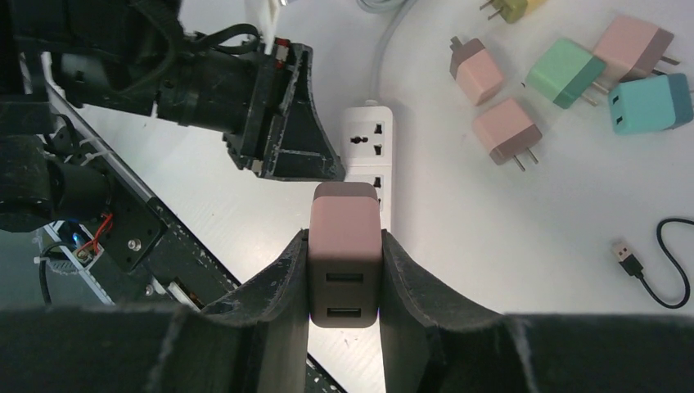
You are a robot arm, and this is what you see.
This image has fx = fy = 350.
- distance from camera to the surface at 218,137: 15.5 in
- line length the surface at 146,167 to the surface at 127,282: 5.2 in
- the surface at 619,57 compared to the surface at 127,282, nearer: the surface at 619,57
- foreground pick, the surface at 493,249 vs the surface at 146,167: the surface at 493,249
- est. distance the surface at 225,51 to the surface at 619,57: 12.3 in
